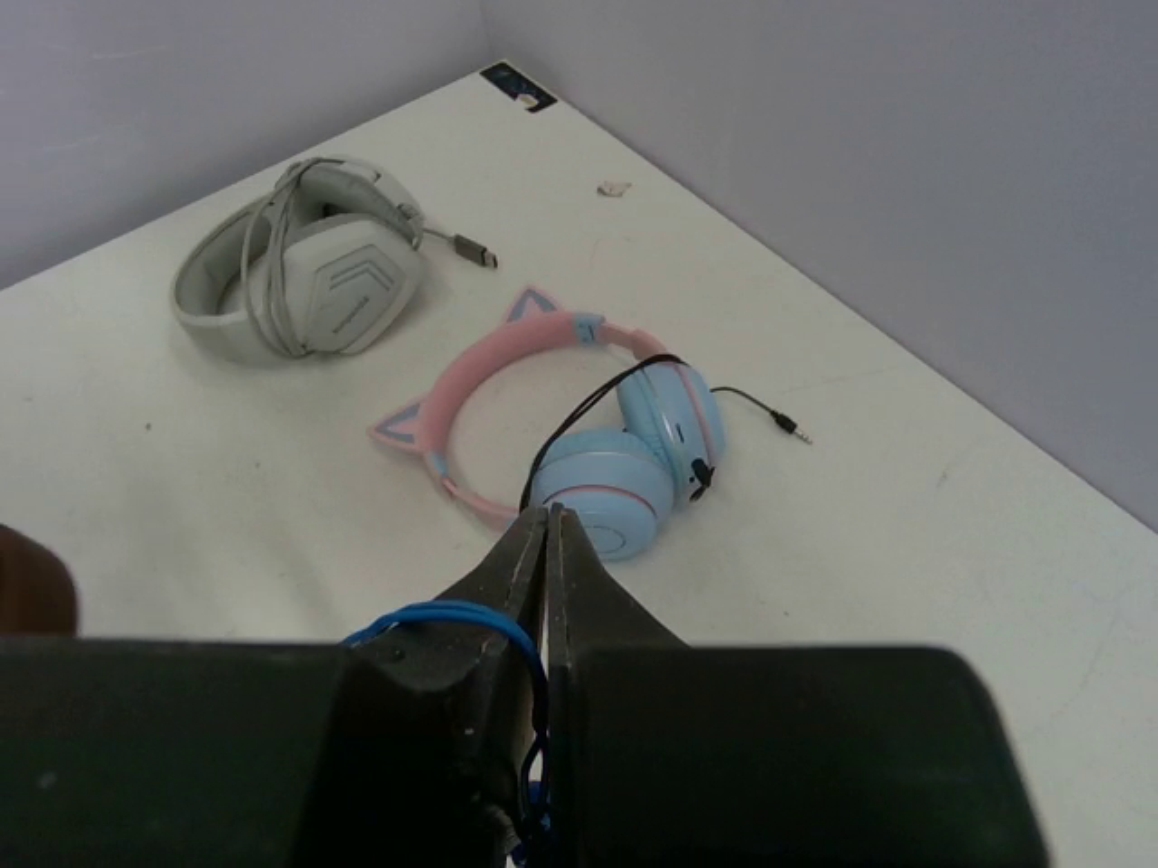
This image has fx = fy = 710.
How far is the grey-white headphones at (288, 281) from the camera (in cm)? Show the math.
True size ≈ 19.0 cm
Opposite edges: (198, 338), (414, 202)
Apparent size = sqrt((414 - 198)^2 + (338 - 202)^2) = 255 px
Distance from the camera = focal length * true size / apparent size = 710 * 19.0 / 255 = 52.9 cm
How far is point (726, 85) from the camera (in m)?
0.54
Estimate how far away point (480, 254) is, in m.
0.60
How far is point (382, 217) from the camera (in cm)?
53.0
